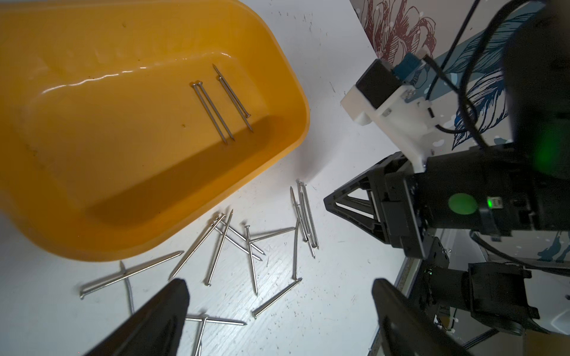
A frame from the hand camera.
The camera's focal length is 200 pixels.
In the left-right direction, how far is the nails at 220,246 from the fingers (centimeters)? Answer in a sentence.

The arm's lateral step to align the jaws with the nails at 220,246 is 6.5 centimeters left.

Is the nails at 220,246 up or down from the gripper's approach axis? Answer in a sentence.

In gripper coordinates, the vertical direction toward the nails at 220,246 is down.

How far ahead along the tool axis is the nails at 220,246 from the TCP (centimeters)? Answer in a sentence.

The forward distance from the fingertips along the gripper's axis to the nails at 220,246 is 9.4 centimeters.

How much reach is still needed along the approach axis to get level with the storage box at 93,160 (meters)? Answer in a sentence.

The gripper's remaining advance to be level with the storage box at 93,160 is 0.098 meters.

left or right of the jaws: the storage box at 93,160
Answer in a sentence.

To bring the tool in line with the storage box at 93,160, nudge it left.

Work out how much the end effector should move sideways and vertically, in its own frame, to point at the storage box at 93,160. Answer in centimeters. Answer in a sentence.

Aligning the claw with the storage box at 93,160 in the end effector's frame takes 16.4 centimeters left and 2.0 centimeters up.

